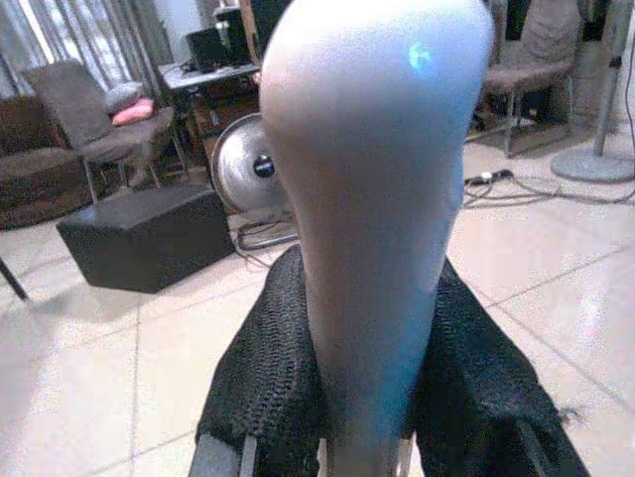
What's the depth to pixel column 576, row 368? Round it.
94cm.
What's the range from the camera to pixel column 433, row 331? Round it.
7cm.
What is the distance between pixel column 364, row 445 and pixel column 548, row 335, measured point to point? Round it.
113cm.
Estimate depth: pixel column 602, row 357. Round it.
95cm.
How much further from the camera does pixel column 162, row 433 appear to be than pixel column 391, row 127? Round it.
92cm.
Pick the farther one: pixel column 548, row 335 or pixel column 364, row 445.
Pixel column 548, row 335.
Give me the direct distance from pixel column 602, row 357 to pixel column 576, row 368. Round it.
7cm.
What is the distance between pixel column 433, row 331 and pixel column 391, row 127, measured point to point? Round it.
3cm.
